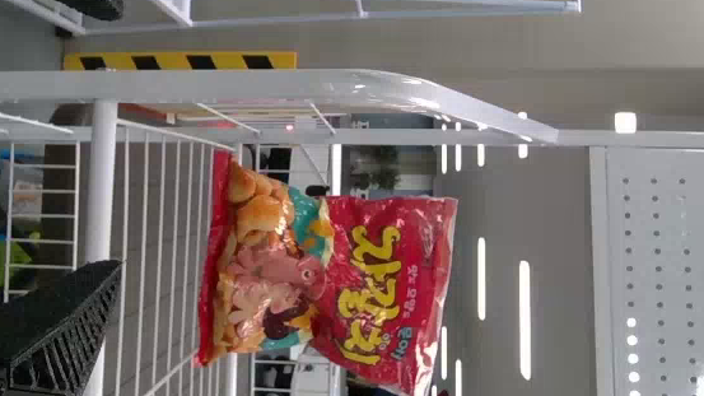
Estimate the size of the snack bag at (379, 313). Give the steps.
True size ≈ 15.3 cm
Edges: (372, 381), (391, 199)
Apparent size = sqrt((391 - 372)^2 + (381 - 199)^2) = 183 px
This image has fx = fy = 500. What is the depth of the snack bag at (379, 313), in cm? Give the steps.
Depth = focal length * true size / apparent size = 500 * 15.3 / 183 = 41.8 cm
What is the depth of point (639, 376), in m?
0.424
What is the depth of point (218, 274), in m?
0.396
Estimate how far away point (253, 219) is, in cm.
39.9
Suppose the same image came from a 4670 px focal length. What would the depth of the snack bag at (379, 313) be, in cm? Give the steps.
Depth = focal length * true size / apparent size = 4670 * 15.3 / 183 = 390.4 cm
